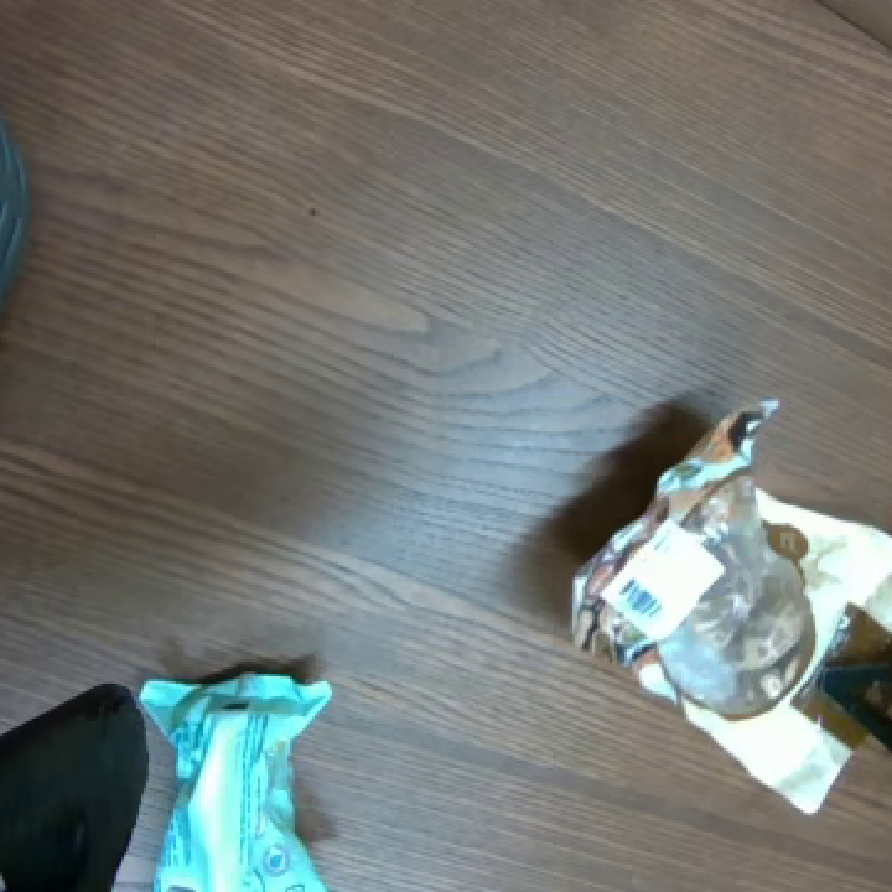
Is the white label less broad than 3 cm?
no
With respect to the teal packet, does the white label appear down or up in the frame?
up
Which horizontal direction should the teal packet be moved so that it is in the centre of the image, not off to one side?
right
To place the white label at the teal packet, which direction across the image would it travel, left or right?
left
